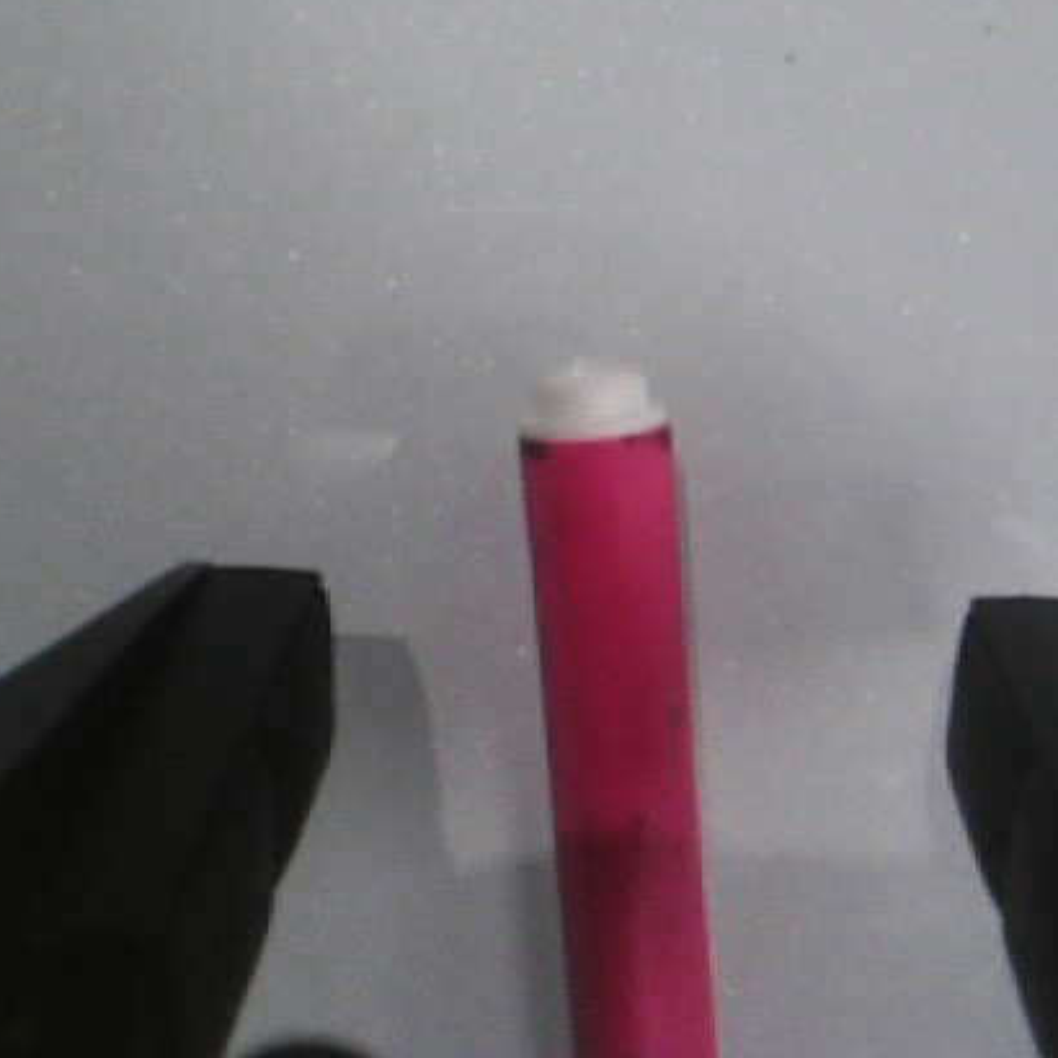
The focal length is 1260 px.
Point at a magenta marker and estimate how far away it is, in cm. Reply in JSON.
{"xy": [599, 476], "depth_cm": 12.3}
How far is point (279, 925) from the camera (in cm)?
14.1
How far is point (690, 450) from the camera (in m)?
0.138
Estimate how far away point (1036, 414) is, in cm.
13.9
